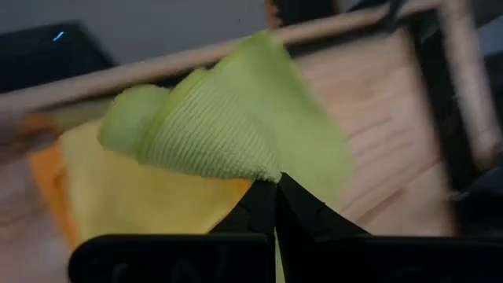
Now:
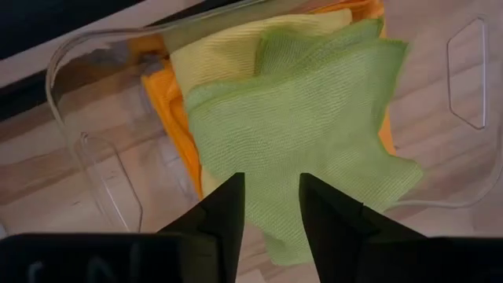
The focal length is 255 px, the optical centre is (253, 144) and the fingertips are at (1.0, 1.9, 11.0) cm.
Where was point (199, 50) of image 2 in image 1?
[90, 131]
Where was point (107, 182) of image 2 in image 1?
out of view
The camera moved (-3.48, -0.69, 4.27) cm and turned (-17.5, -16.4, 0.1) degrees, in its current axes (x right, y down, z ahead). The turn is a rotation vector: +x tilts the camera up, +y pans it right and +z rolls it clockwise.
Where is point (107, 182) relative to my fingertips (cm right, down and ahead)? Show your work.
Same point in image 1: out of view, so can't triangulate
Depth by eye ≈ 23.9 cm
Right of the camera ≈ -13.8 cm
Down from the camera ≈ 3.7 cm
Offset = (right, down, depth) − fingertips = (-13.8, 3.7, 23.9) − (1.0, 1.9, 11.0) = (-14.8, 1.8, 12.9) cm
Would closing now pinch that exact spot? no
